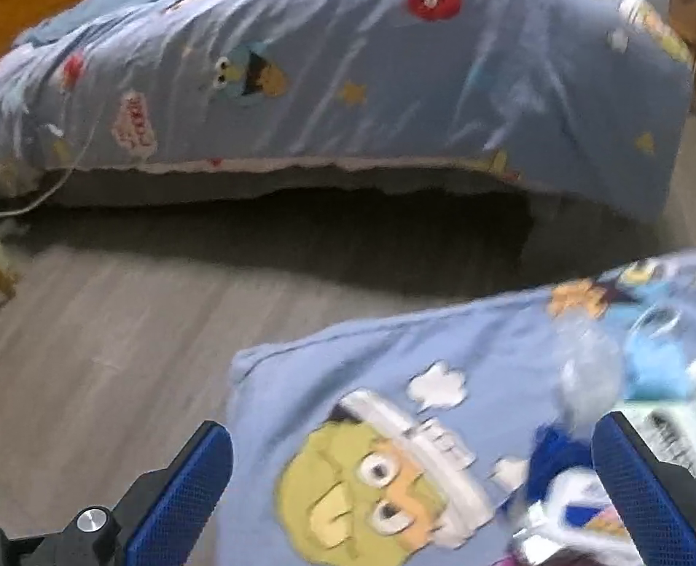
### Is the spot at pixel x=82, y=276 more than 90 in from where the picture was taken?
no

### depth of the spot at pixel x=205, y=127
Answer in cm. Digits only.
76

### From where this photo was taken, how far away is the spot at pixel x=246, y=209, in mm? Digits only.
1020

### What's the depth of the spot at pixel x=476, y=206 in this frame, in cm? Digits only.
87

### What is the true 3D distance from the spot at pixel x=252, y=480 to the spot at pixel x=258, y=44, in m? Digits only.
0.63

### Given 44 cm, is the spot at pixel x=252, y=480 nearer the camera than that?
yes

